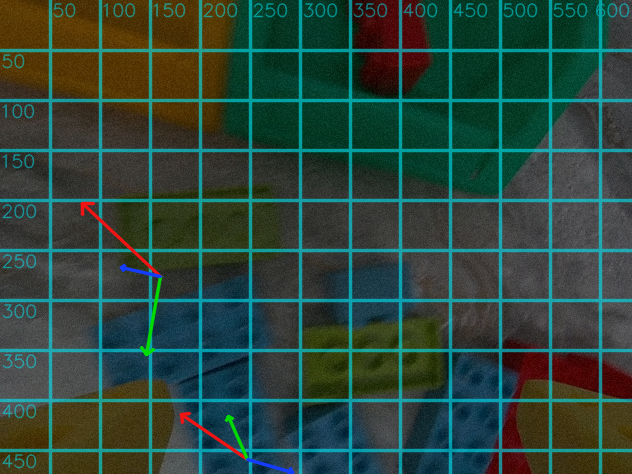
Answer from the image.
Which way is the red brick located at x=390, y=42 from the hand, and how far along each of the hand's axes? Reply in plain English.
Using the gripper's own axes, the move from the fingertips to the red brick located at x=390, y=42 is 1 inch right, 3 inches up and 5 inches forward.

